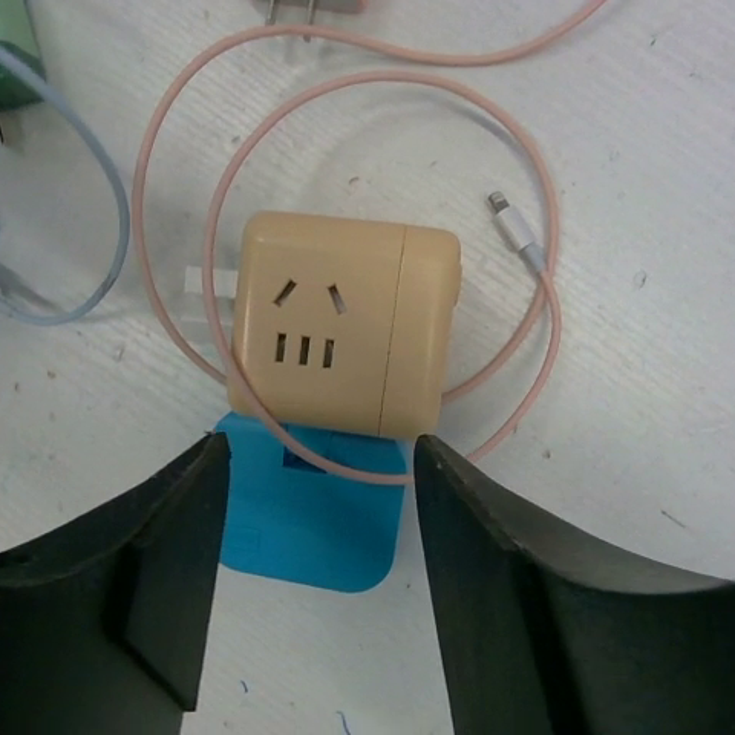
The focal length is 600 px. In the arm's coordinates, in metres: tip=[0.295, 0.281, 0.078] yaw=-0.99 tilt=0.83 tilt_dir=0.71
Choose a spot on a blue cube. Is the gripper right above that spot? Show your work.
Blue cube: pixel (314, 521)
Where the gripper would land: (328, 439)
Gap right in the picture ≈ -0.008 m
Gap up in the picture ≈ -0.031 m
Picture right, in the arm's axes = (cos(yaw), sin(yaw)) = (cos(-0.99), sin(-0.99)) = (0.549, -0.836)
Picture up, in the arm's axes = (-sin(yaw), cos(yaw)) = (0.836, 0.549)
Move = gap right × picture right + gap up × picture up = -0.008 × (0.549, -0.836) + (-0.031) × (0.836, 0.549) = (-0.030, -0.010) m
Goal = tip + move = (0.295, 0.281) + (-0.030, -0.010) = (0.265, 0.271) m
Length of the move = √((-0.030)² + (-0.010)²) = 0.032 m
Lined up (within 0.02 m)? 0.032 ≥ 0.02, so no
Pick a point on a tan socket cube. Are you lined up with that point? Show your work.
Tan socket cube: pixel (342, 325)
Where the gripper would land: (328, 439)
Gap right in the picture ≈ 0.004 m
Gap up in the picture ≈ 0.031 m
Picture right, in the arm's axes = (cos(yaw), sin(yaw)) = (cos(-0.99), sin(-0.99)) = (0.549, -0.836)
Picture up, in the arm's axes = (-sin(yaw), cos(yaw)) = (0.836, 0.549)
Move = gap right × picture right + gap up × picture up = 0.004 × (0.549, -0.836) + 0.031 × (0.836, 0.549) = (0.028, 0.014) m
Goal = tip + move = (0.295, 0.281) + (0.028, 0.014) = (0.323, 0.295) m
Length of the move = √(0.028² + 0.014²) = 0.031 m
Lined up (within 0.02 m)? 0.031 ≥ 0.02, so no
